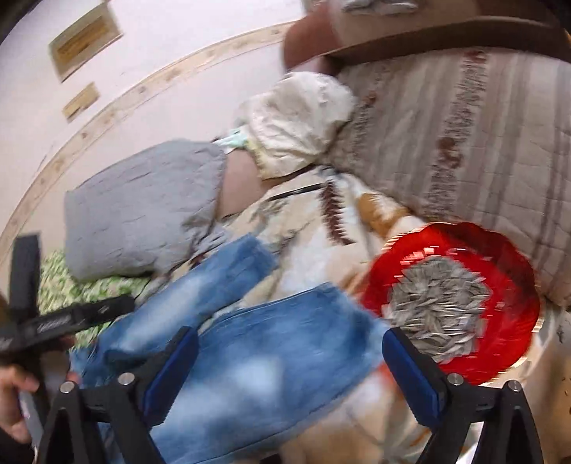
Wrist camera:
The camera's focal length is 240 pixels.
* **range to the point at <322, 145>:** 61cm.
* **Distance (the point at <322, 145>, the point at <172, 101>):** 61cm.
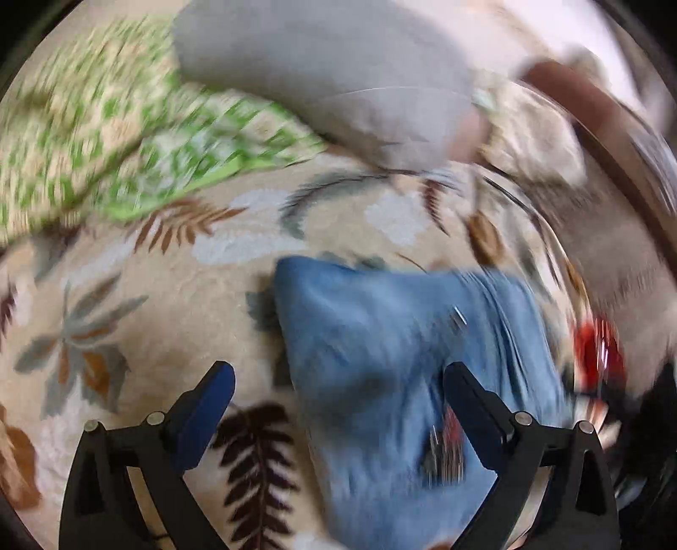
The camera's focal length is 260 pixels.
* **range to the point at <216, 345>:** 19cm.
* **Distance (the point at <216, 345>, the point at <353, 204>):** 24cm.
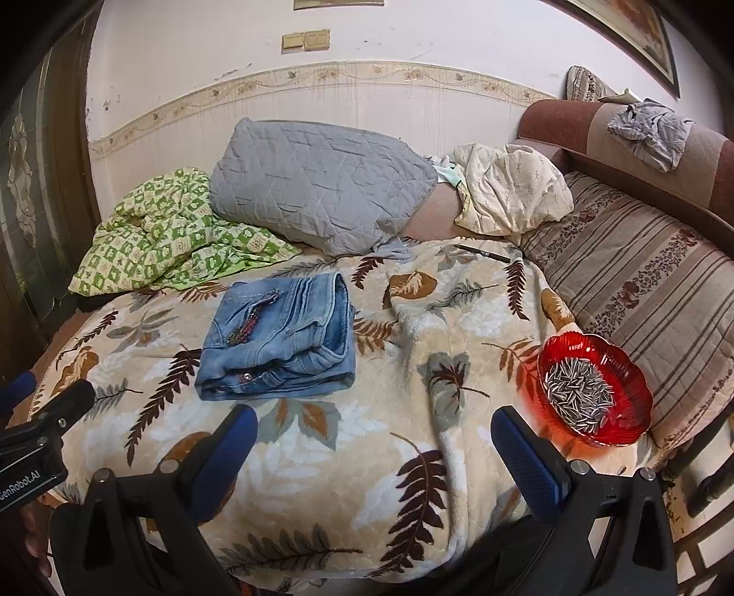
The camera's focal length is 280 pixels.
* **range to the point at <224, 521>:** 20cm.
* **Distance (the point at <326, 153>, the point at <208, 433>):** 65cm.
